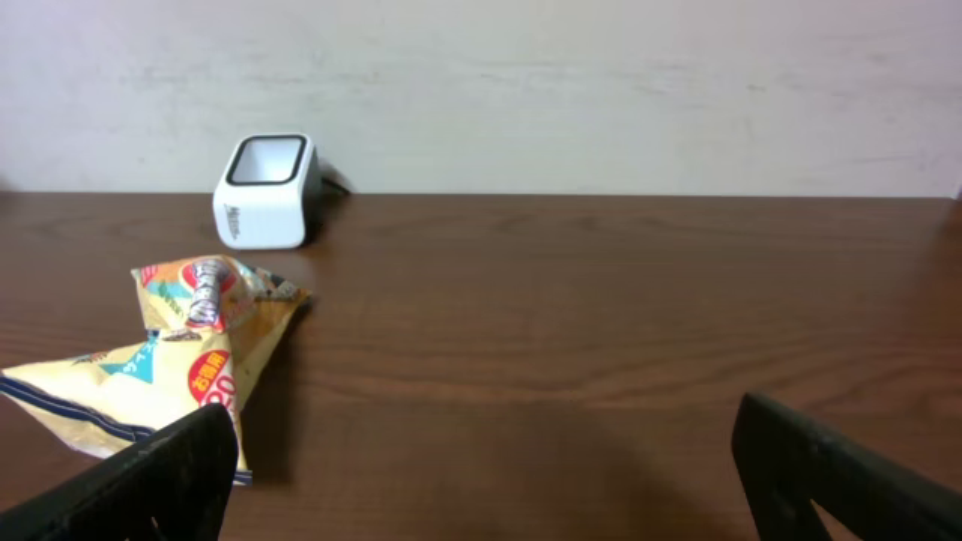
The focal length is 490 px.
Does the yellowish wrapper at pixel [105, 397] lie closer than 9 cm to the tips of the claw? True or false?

false

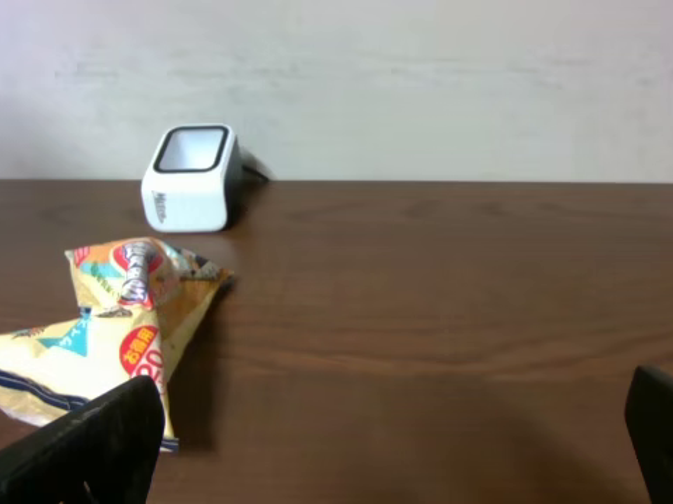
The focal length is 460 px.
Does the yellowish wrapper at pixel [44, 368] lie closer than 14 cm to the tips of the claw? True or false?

false

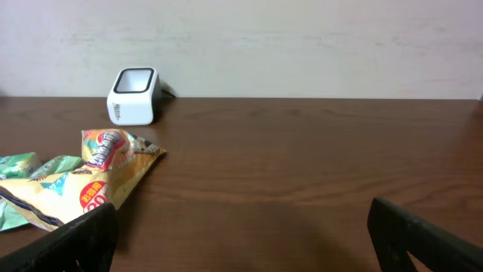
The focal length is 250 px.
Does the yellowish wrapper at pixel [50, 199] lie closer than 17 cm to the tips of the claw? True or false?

false

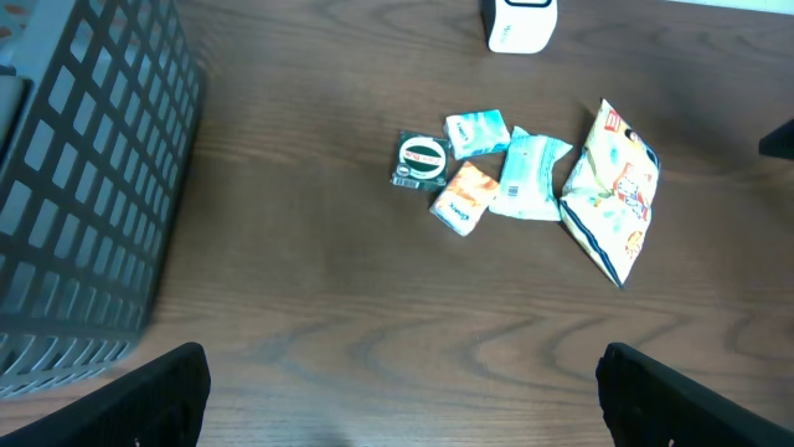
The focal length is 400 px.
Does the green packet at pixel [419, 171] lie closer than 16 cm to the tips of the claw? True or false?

false

